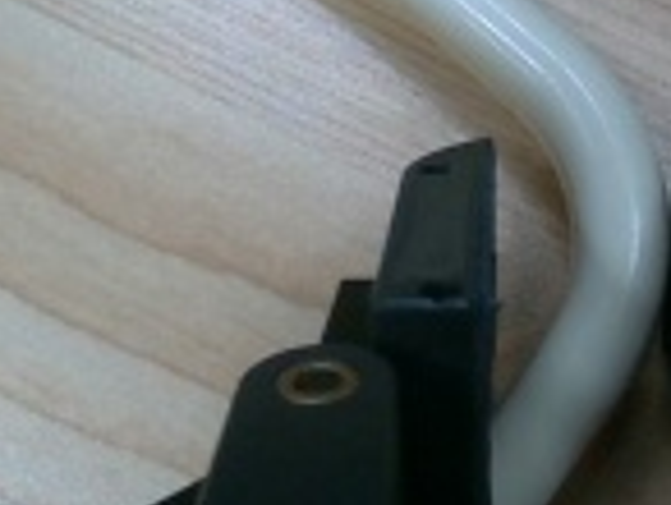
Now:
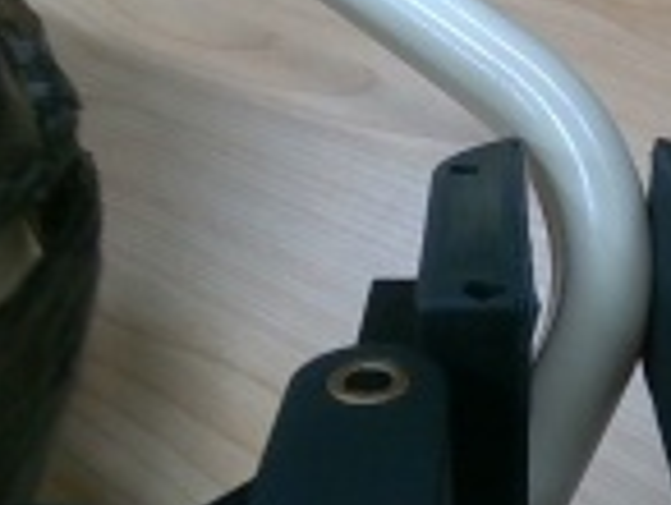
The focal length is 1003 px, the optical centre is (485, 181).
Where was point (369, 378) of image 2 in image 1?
on the gripper
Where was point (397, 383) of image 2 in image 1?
on the gripper
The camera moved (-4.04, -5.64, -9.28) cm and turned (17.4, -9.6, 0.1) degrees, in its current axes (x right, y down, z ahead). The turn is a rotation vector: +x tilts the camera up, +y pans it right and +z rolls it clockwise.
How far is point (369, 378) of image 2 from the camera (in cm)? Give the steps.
Match in image 1: it moves with the camera, so can't triangulate
Estimated depth ≈ 7.3 cm
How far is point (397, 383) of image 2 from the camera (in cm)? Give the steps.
Match in image 1: it moves with the camera, so can't triangulate
Estimated depth ≈ 7.1 cm
